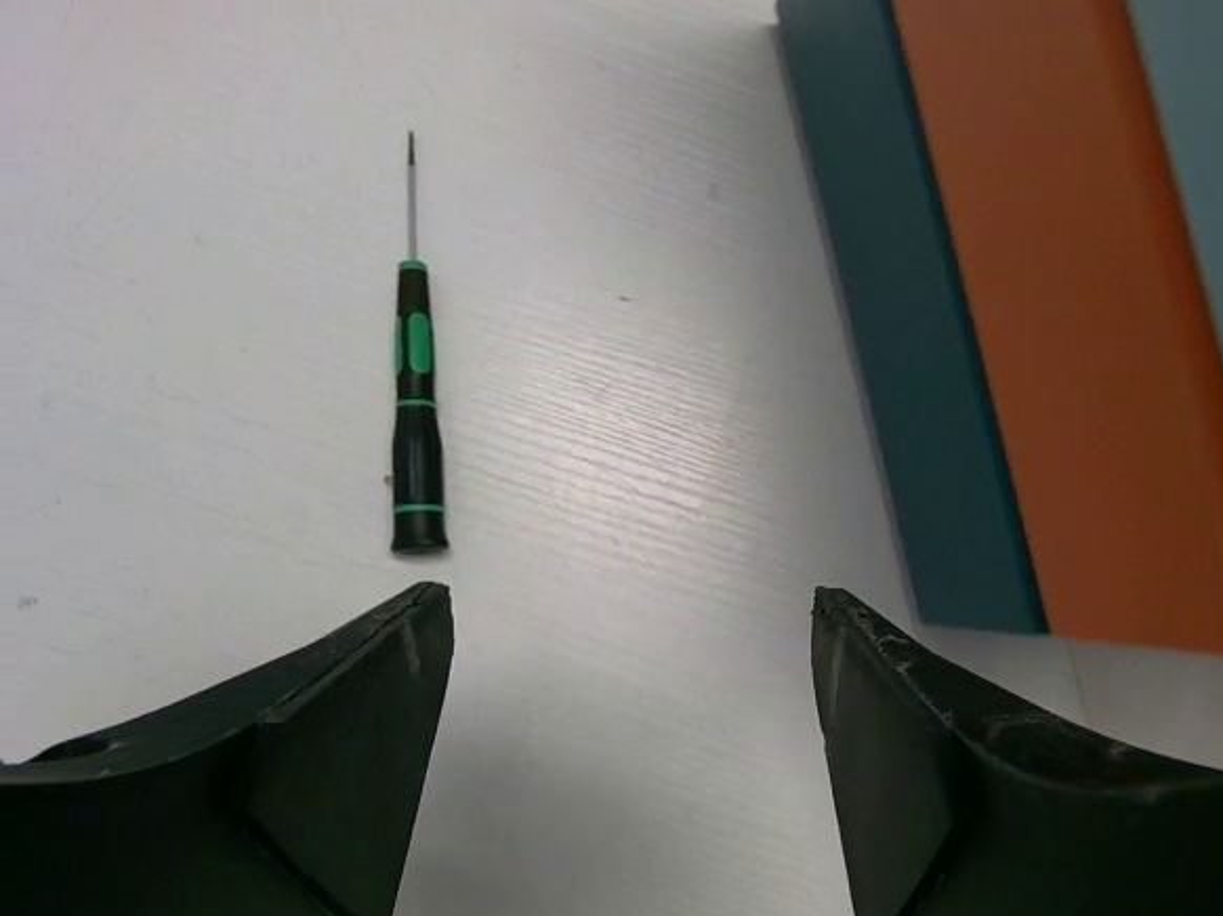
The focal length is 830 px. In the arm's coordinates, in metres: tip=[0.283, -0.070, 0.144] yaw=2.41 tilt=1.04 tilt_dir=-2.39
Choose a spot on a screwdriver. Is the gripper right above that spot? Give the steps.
Screwdriver: pixel (417, 450)
Going straight down, the gripper lands at: (585, 621)
Gap right in the image ≈ -0.056 m
Gap up in the image ≈ 0.053 m
Image right, in the arm's axes = (cos(yaw), sin(yaw)) = (cos(2.41), sin(2.41)) = (-0.744, 0.668)
Image up, in the arm's axes = (-sin(yaw), cos(yaw)) = (-0.668, -0.744)
Move = gap right · image right + gap up · image up = -0.056 · (-0.744, 0.668) + 0.053 · (-0.668, -0.744) = (0.006, -0.077) m
Goal = tip + move = (0.283, -0.070) + (0.006, -0.077) = (0.289, -0.147) m
Distance to move = √(0.006² + (-0.077)²) = 0.077 m
Lined up (within 0.02 m)? 0.077 ≥ 0.02, so no
